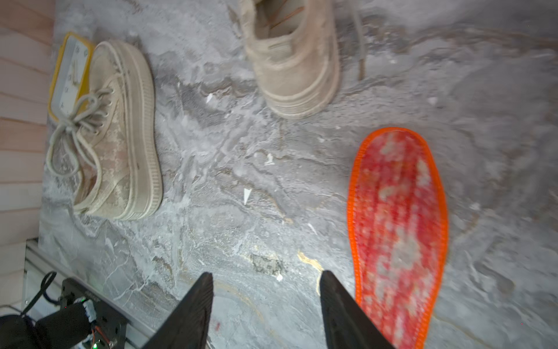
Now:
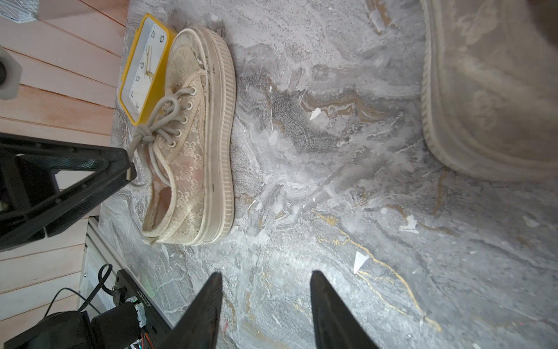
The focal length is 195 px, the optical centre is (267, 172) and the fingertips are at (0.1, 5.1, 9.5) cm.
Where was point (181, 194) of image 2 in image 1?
[106, 171]
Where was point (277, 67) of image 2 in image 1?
[181, 67]
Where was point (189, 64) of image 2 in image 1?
[108, 70]
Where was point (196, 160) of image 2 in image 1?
[119, 144]
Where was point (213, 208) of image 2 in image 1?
[140, 183]
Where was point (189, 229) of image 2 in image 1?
[118, 201]
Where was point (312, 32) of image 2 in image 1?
[201, 40]
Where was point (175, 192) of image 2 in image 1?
[101, 169]
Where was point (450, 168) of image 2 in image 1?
[283, 117]
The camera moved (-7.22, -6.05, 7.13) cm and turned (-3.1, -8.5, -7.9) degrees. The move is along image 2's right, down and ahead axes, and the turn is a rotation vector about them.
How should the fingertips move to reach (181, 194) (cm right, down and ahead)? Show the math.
In image 1: (106, 171)
Lens distortion: small
With the camera's turn undone = (106, 171) rotated by (3.1, 8.5, 7.9) degrees = (151, 143)
Shift in y = 143 - 194 = -51 px
Pixels from centre = 143 - 172 = -29 px
Depth = (focal length × move down - pixels from centre × move ahead) / shift = (195 × (-6.05) - (-29) × 7.13) / (-51) = (-1179.75 - (-206.77)) / (-51) = -972.98 / (-51) = 19.1 cm
Right of the camera ≈ -8.5 cm
Down from the camera ≈ 2.0 cm
From the fingertips = (right, down, depth) - fingertips = (-8.5, 2.0, 19.1) - (0.1, 5.1, 9.5) = (-8.6, -3.1, 9.6) cm
Would closing now pinch that exact spot? no
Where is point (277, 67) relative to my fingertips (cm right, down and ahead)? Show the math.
In image 1: (181, 67)
Lens distortion: small
With the camera's turn undone = (181, 67) rotated by (3.1, 8.5, 7.9) degrees = (227, 50)
Shift in x = 227 - 277 = -50 px
Pixels from centre = 227 - 267 = -40 px
Depth = (focal length × move right - pixels from centre × move ahead) / shift = (195 × (-7.22) - (-40) × 7.13) / (-50) = (-1407.9 - (-285.2)) / (-50) = -1122.7 / (-50) = 22.5 cm
Right of the camera ≈ 1.1 cm
Down from the camera ≈ -11.2 cm
From the fingertips = (right, down, depth) - fingertips = (1.1, -11.2, 22.5) - (0.1, 5.1, 9.5) = (1.0, -16.3, 13.0) cm
Would closing now pinch that exact spot? no
